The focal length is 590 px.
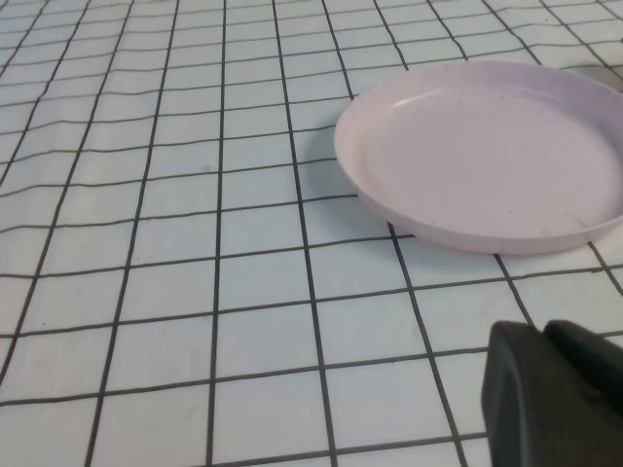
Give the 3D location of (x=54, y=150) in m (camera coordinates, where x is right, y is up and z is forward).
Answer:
(-0.179, 0.065, 0.421)

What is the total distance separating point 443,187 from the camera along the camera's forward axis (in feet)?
1.13

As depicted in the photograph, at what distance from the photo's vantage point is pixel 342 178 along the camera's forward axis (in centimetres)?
36.2

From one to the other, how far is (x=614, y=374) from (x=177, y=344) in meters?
0.22

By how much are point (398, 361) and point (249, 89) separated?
10.92 inches

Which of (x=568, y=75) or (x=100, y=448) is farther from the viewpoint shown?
(x=568, y=75)

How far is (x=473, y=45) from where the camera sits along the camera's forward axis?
47.6 cm

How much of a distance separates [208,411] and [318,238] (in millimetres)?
114

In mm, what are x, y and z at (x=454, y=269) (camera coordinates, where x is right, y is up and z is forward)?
(74, -14, 297)

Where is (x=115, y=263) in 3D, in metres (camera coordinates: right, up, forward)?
(-0.106, -0.012, 0.325)

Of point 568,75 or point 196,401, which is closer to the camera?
point 196,401

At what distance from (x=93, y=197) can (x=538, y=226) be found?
0.27 m

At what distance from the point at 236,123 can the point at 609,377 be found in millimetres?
366

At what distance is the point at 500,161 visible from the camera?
0.36m

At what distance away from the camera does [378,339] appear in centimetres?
27.0

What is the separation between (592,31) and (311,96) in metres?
0.23

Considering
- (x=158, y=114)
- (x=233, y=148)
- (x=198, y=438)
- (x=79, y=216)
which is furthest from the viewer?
(x=158, y=114)

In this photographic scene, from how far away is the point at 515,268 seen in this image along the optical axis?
0.964 feet

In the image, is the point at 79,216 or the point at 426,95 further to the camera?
the point at 426,95

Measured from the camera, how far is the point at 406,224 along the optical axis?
304 millimetres

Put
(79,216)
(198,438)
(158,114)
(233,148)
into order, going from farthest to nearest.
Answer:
(158,114) → (233,148) → (79,216) → (198,438)

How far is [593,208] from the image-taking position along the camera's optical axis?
1.046ft

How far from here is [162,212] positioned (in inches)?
13.99
